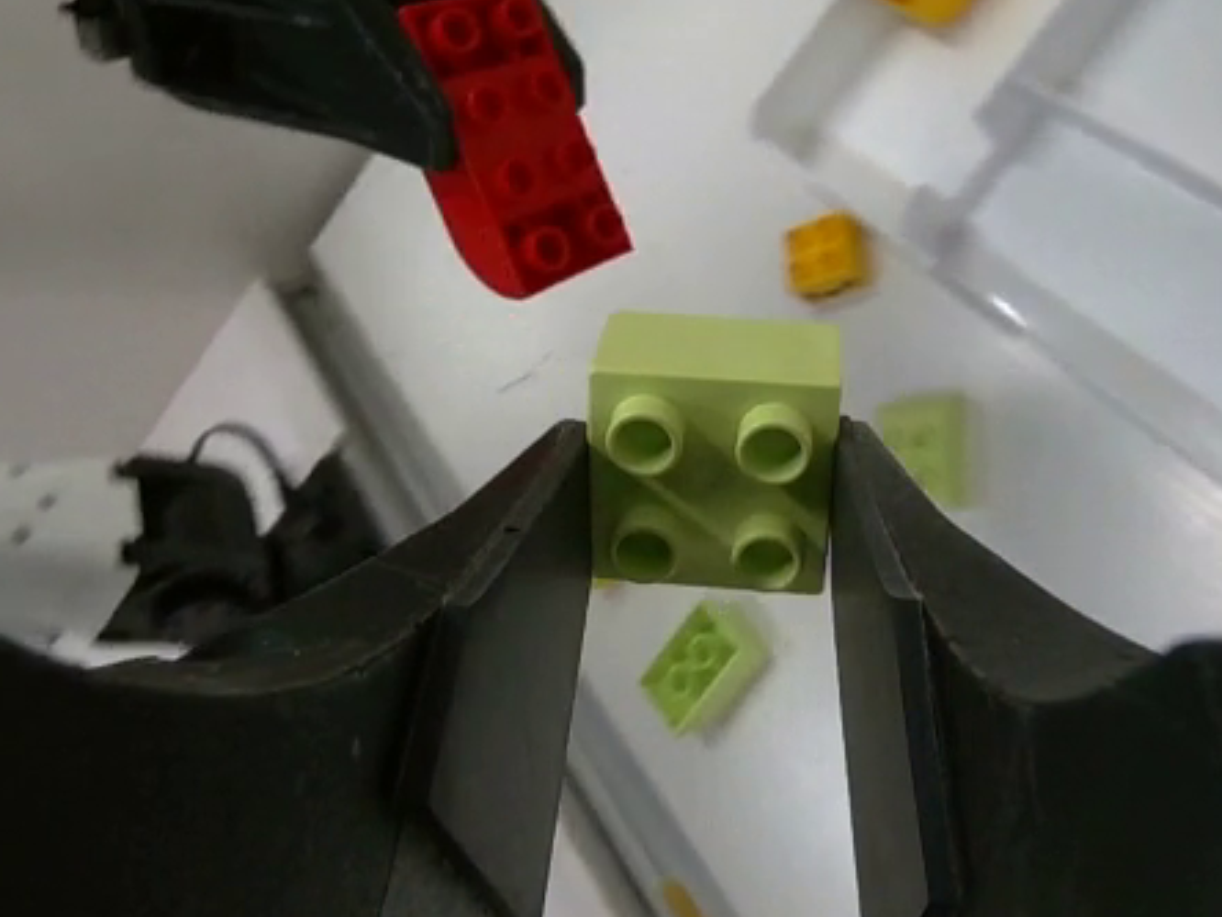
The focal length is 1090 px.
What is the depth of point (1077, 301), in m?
0.417
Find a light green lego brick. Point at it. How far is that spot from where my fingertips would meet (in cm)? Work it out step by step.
Where the fingertips would meet: pixel (711, 445), depth ≈ 14.9 cm
Light green lego brick: pixel (708, 665), depth ≈ 44.0 cm
Forward = object depth − fingertip depth = 44.0 − 14.9 = 29.1 cm
Right of the fingertips ≈ -1.2 cm
Down from the fingertips ≈ 12.7 cm
Total distance = √(forward² + right² + down²) = √(29.1² + (-1.2)² + 12.7²) = 31.8 cm
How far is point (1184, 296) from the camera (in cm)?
39.3
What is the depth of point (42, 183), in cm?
67.2
